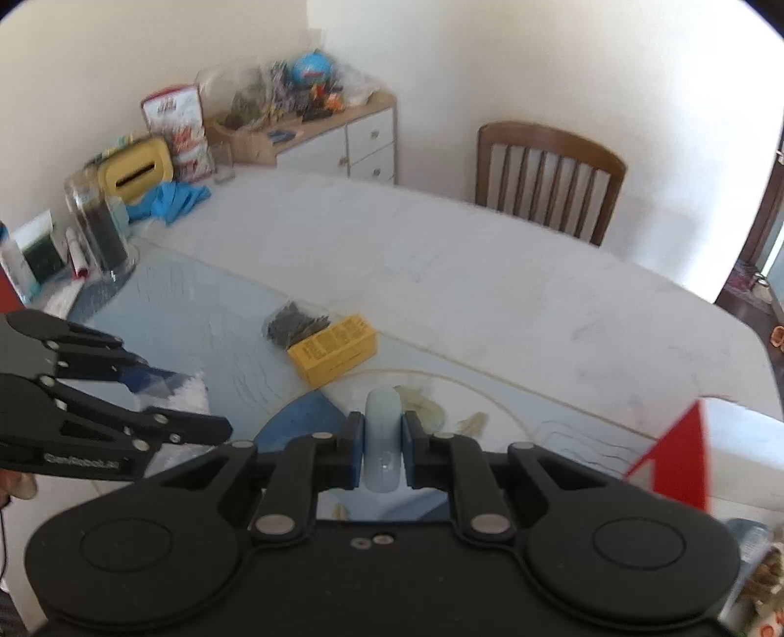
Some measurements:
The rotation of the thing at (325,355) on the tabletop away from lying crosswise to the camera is 38 deg.
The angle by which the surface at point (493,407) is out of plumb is 90 deg.
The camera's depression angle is 44 deg.
